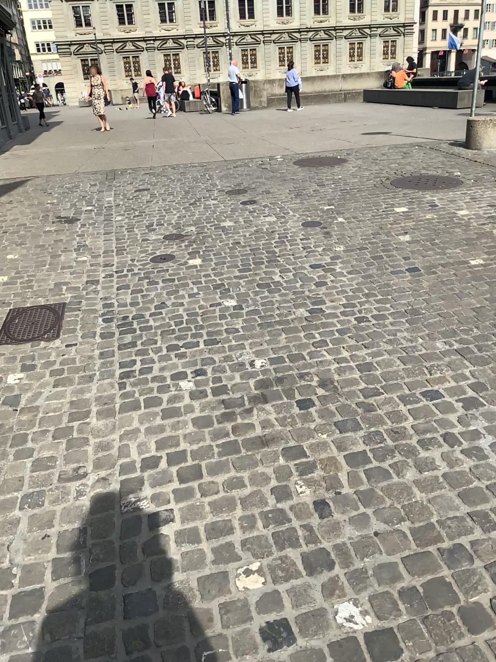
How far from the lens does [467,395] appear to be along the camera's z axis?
2457 millimetres

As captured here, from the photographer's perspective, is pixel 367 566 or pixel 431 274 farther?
pixel 431 274

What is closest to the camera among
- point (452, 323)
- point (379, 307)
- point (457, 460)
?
point (457, 460)

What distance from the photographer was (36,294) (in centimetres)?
380

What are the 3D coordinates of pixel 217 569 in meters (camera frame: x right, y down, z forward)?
(-0.09, 0.78, 1.75)

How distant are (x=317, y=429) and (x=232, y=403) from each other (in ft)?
1.41

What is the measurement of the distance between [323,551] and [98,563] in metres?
0.73

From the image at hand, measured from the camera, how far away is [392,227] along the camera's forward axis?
15.1 ft

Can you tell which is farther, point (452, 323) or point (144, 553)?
point (452, 323)

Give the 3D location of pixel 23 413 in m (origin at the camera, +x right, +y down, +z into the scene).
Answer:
(-1.03, 0.42, 2.55)

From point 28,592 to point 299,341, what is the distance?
1782mm

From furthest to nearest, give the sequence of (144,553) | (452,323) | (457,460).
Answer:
(452,323), (457,460), (144,553)

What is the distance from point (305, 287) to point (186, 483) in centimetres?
188

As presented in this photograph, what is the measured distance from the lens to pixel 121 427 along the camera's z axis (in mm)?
2438

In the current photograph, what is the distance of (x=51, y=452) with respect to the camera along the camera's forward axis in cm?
231

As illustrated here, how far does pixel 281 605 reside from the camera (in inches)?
63.5

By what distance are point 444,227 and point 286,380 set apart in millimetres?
2589

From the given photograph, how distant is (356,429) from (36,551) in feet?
4.26

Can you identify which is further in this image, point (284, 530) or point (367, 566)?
point (284, 530)

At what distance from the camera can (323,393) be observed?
257cm

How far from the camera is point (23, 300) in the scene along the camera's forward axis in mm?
3717

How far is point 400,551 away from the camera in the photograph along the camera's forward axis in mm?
1749

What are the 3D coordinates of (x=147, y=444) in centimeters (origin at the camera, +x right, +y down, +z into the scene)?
(-42, 51, 232)
